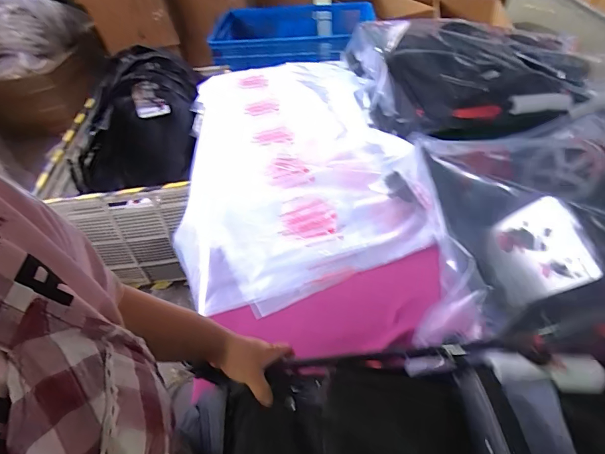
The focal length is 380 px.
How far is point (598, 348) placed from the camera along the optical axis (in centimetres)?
59.3

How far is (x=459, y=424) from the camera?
459mm

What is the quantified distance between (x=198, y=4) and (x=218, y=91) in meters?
0.723

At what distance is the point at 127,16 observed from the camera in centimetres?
170.5

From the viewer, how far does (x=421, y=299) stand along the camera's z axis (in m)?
0.755

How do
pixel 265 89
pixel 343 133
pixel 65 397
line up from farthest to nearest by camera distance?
pixel 265 89 > pixel 343 133 > pixel 65 397

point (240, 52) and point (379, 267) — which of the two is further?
point (240, 52)

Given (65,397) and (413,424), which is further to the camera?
(413,424)

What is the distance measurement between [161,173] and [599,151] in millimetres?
1416

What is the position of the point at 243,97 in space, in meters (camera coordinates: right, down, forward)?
(-0.198, -0.434, 1.293)

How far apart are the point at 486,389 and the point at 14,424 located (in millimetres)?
494

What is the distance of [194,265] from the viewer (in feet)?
2.988

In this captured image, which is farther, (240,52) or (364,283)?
(240,52)

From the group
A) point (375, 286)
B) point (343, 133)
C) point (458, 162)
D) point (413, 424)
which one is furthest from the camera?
point (343, 133)

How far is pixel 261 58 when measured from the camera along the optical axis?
5.934 feet

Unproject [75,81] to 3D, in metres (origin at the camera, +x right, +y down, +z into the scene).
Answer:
(-1.065, -0.685, 1.807)

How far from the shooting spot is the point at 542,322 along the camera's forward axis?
598mm

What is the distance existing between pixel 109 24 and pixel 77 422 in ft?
6.408

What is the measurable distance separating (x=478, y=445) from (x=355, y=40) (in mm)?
1083

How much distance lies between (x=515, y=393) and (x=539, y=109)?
84.8cm

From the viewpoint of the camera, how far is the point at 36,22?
5.324 feet

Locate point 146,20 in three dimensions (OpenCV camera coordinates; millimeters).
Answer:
(-706, -935, 1745)

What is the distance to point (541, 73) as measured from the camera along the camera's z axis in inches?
38.69
